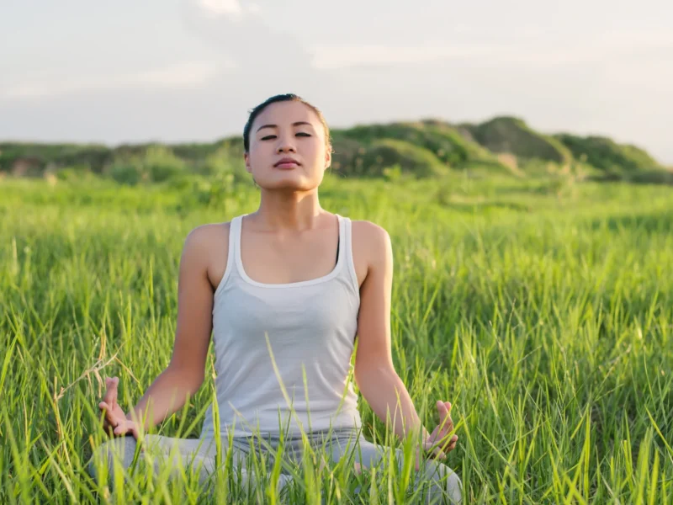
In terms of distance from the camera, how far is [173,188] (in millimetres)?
11857

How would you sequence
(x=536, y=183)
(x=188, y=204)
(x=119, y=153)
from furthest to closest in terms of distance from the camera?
(x=119, y=153), (x=536, y=183), (x=188, y=204)

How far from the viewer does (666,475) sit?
1.85 meters

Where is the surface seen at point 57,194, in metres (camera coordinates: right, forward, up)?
(-3.73, 10.39, 0.79)

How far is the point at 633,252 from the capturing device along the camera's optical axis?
4527mm

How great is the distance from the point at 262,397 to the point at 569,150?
2497 centimetres

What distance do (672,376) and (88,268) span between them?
124 inches

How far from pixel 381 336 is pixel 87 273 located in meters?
2.15

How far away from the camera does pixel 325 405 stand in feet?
6.06

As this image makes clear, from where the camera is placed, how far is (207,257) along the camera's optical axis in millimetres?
1929

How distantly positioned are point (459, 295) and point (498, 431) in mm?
1392

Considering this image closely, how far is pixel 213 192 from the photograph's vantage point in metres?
7.48

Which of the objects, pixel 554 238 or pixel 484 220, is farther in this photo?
pixel 484 220

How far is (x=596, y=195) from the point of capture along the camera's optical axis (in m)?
12.0

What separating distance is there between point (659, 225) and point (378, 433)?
558 centimetres

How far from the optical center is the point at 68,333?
10.1ft

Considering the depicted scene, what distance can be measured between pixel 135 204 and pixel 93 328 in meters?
6.40

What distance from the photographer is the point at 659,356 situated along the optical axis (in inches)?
104

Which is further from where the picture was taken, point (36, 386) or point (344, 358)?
point (36, 386)

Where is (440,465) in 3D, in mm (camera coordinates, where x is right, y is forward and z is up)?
(227, 1620, -464)

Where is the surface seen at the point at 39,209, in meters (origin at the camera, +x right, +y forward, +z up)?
(-2.83, 7.41, 0.41)

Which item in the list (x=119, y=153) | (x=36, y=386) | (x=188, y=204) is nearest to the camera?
(x=36, y=386)

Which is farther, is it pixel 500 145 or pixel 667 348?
pixel 500 145
